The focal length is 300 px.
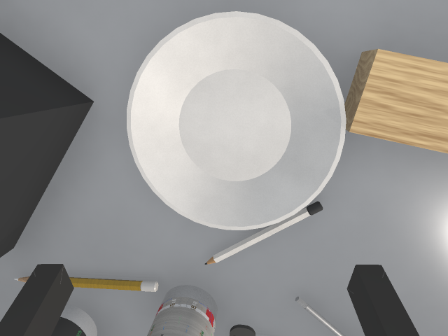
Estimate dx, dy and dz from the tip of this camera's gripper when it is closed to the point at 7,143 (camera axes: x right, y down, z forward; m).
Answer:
(-0.114, -0.049, 0.063)

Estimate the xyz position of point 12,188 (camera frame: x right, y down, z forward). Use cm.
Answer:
(-14.3, 1.4, 20.0)

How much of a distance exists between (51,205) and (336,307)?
0.860 ft

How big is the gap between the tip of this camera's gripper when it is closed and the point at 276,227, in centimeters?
14.0

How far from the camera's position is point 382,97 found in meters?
0.172

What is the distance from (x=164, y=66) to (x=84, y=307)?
0.246m

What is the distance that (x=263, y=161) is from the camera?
0.717 ft

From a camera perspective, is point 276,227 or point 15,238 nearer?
point 276,227

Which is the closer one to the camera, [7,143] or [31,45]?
[7,143]

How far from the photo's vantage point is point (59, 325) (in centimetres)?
27.1

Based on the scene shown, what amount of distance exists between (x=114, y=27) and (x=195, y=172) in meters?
0.117

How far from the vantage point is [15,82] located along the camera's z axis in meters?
0.177

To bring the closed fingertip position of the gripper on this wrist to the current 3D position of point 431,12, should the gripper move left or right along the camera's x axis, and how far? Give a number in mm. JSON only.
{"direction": "right", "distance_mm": 131}

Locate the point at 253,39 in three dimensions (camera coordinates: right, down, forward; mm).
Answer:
(18, -80, 184)

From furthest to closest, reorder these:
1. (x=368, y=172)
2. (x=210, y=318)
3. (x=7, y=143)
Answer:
(x=210, y=318), (x=368, y=172), (x=7, y=143)

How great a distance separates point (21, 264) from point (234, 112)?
9.98 inches

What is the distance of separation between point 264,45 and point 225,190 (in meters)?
0.105

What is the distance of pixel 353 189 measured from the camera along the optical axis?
0.724 ft

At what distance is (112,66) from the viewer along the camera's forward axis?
0.704 ft

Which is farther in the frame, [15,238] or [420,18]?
[15,238]

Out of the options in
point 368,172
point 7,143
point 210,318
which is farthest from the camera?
point 210,318

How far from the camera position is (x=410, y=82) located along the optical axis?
0.168 m

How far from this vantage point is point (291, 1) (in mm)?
188

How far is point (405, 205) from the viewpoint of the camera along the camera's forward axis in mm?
220

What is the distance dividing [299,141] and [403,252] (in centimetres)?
12.4

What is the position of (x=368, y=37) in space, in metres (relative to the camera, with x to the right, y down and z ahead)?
(0.092, -0.083, 0.189)

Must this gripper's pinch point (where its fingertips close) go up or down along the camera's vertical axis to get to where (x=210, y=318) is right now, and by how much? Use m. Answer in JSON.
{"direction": "down", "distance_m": 0.091}
